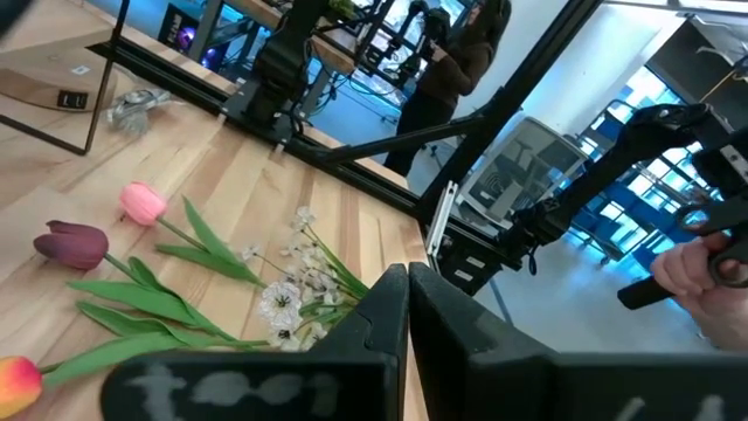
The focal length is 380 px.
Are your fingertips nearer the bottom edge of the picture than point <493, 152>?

yes

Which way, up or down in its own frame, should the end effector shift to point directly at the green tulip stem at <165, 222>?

down

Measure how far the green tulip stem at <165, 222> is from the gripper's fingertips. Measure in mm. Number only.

373

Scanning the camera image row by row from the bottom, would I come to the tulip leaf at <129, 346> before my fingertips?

yes

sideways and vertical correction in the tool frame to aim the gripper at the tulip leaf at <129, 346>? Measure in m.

left: 0.191 and down: 0.128

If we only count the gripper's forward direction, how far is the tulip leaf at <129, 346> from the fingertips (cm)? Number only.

12.7

